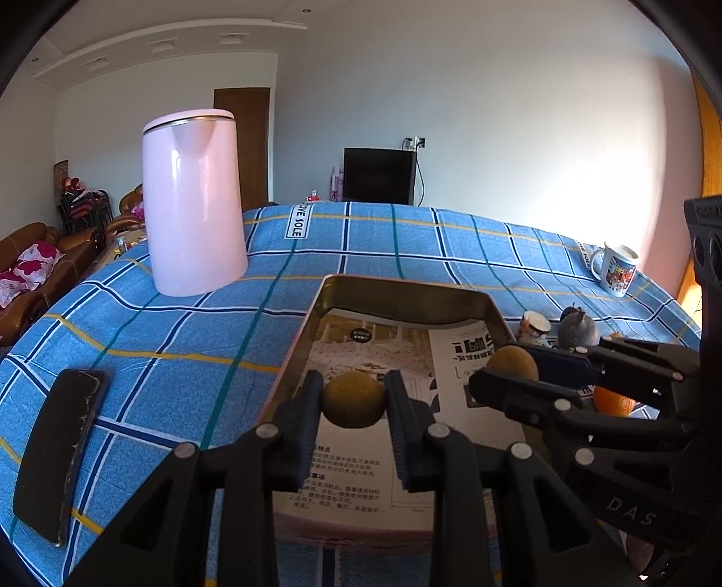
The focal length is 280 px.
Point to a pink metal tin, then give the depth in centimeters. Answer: x=330, y=289, 24.5 cm
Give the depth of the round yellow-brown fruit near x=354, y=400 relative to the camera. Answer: 10.3 cm.
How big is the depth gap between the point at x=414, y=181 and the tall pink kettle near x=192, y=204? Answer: 126.6 cm.
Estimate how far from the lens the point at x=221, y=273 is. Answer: 30.0 cm.
